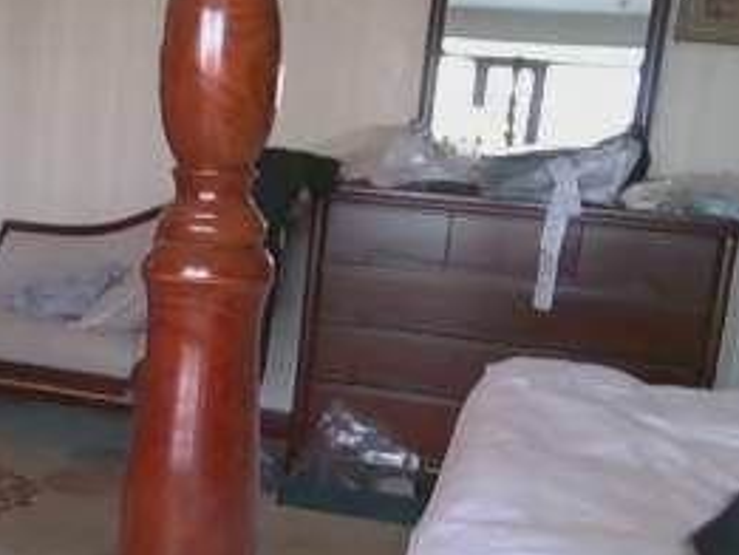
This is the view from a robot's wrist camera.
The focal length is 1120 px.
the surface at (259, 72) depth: 0.72 meters.
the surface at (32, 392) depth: 3.22 meters.
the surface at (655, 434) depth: 1.39 meters.
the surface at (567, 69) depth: 3.63 meters.
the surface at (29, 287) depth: 3.50 meters.
